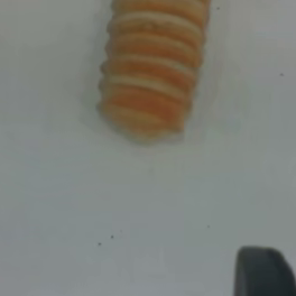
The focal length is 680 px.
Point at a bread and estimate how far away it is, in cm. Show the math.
Location: (153, 31)
Endpoints: (107, 27), (204, 43)
Span in the image = sqrt((204 - 107)**2 + (43 - 27)**2) = 98 px
Physical span ~ 6.2 cm
Distance from the camera = focal length * physical span / span in the image = 680 * 6.2 / 98 = 43.0 cm
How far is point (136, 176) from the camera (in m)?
0.432
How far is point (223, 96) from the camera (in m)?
0.450
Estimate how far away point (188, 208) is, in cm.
42.3
